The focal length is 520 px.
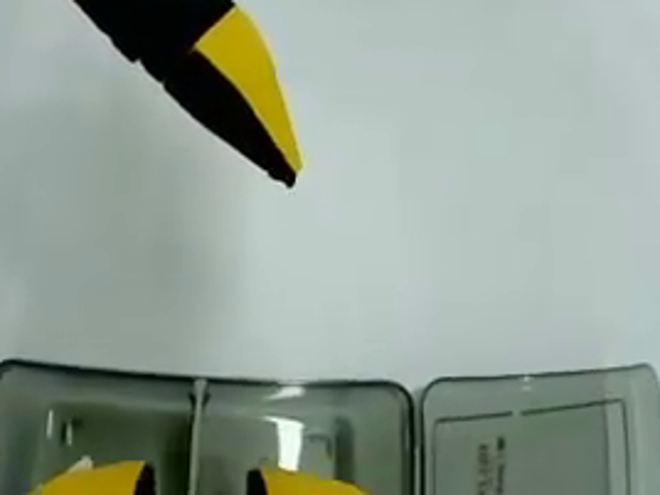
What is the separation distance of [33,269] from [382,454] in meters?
0.140

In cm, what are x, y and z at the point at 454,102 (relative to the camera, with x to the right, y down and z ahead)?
(6.6, -7.2, 25.4)

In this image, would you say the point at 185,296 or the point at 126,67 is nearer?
the point at 185,296

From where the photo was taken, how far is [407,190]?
22.4cm

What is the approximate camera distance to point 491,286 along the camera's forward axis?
8.40 inches

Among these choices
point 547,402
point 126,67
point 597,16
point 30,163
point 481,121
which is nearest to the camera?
point 547,402

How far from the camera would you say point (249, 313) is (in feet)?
0.606

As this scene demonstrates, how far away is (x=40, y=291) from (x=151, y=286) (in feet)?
0.138

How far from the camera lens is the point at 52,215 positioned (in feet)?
0.598

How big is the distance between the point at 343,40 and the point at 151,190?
13.1 cm

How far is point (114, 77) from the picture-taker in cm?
21.6

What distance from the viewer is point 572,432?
16.6cm

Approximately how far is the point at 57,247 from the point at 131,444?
0.263 feet

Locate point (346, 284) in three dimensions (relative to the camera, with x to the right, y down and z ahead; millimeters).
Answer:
(6, 14, 199)

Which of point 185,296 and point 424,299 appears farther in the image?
point 424,299

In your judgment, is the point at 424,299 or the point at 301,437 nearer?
the point at 301,437

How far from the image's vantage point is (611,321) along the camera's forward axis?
0.222 metres

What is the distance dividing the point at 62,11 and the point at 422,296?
22.7 centimetres

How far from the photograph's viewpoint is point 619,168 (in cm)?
26.8

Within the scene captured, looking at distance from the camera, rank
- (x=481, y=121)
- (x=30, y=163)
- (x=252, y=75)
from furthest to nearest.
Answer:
(x=481, y=121) > (x=30, y=163) > (x=252, y=75)

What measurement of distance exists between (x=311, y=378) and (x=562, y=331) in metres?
0.115

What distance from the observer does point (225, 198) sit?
0.202 metres

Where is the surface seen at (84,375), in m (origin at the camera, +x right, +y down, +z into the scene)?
(-0.060, 0.033, 0.118)
